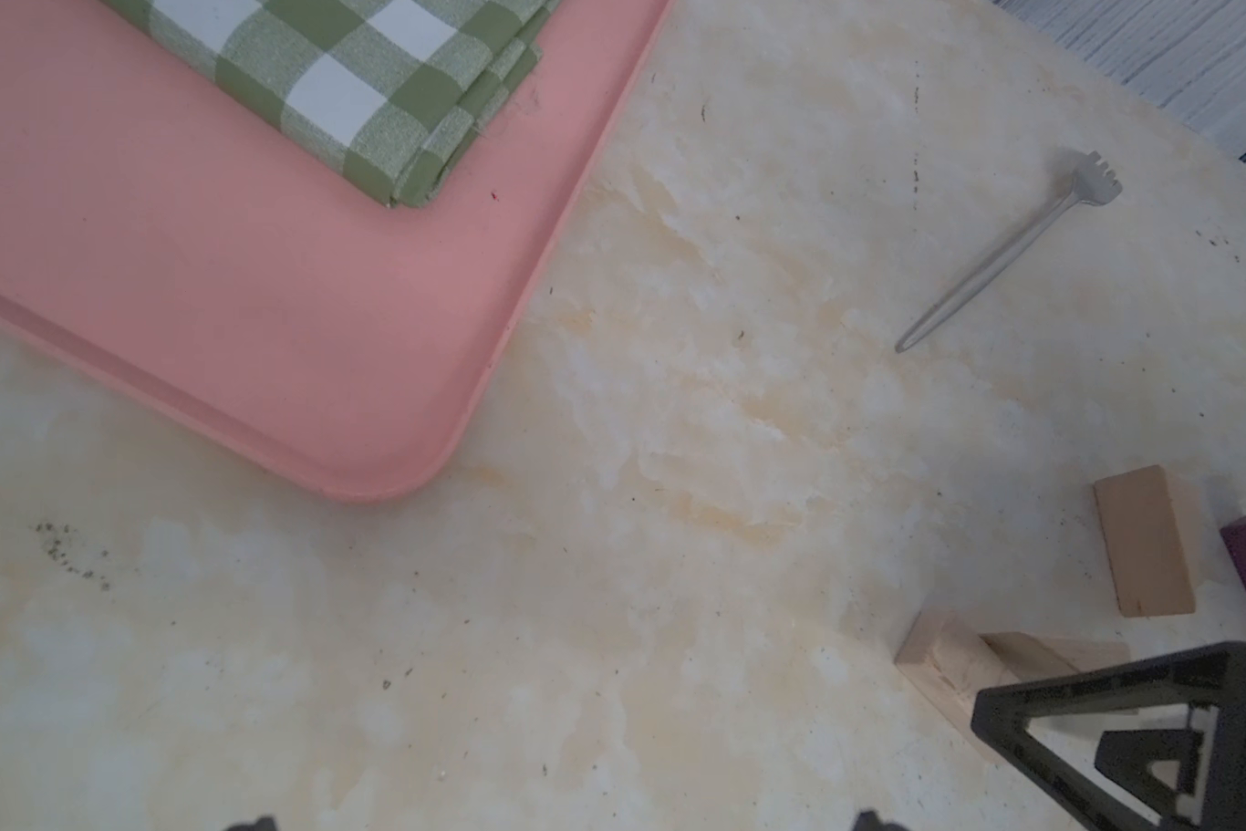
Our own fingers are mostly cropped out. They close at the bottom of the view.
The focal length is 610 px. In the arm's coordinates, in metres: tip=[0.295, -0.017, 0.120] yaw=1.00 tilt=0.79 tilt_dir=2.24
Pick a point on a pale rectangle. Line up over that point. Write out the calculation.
Pale rectangle: pixel (1147, 542)
Where the gripper would land: (433, 741)
Offset right in the picture ~ 0.324 m
Offset up in the picture ~ 0.070 m
Picture right, in the arm's axes = (cos(yaw), sin(yaw)) = (cos(1.00), sin(1.00)) = (0.540, 0.841)
Picture up, in the arm's axes = (-sin(yaw), cos(yaw)) = (-0.841, 0.540)
Move = offset right * picture right + offset up * picture up = 0.324 * (0.540, 0.841) + 0.070 * (-0.841, 0.540) = (0.116, 0.310) m
New position = tip + move = (0.295, -0.017) + (0.116, 0.310) = (0.411, 0.293) m
Distance to move = sqrt(0.116**2 + 0.310**2) = 0.331 m
Lined up before moving (within 0.02 m)? 0.331 >= 0.02, so no
